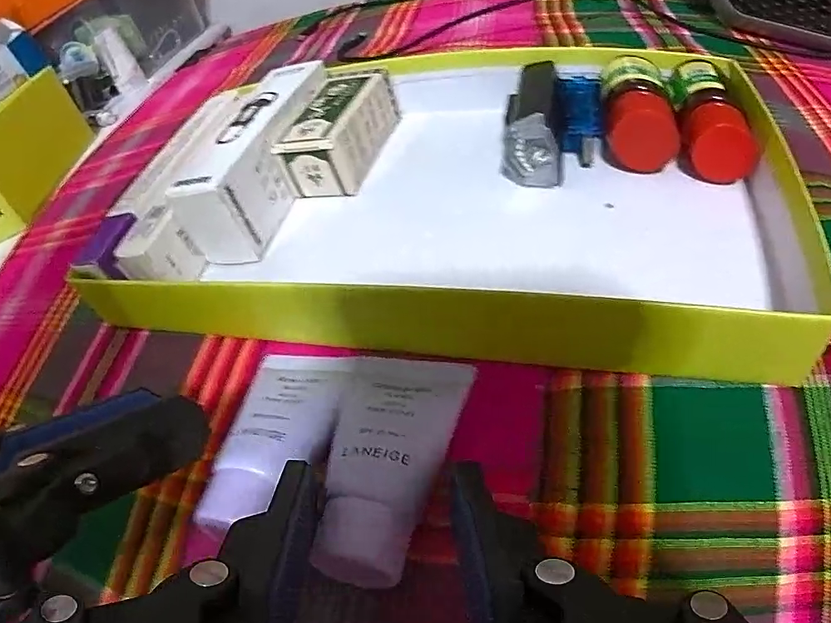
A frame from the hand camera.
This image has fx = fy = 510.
Prompt: Before I do anything, I need to know how wide the white tube at pixel (403, 406) is.
Options: 9.1 centimeters | 2.8 centimeters | 5.0 centimeters
Response: 2.8 centimeters

Prompt: Estimate how far from the lens the white tube at pixel (403, 406) is.
Options: 29.8 centimeters | 20.6 centimeters | 14.3 centimeters | 43.0 centimeters
Response: 14.3 centimeters

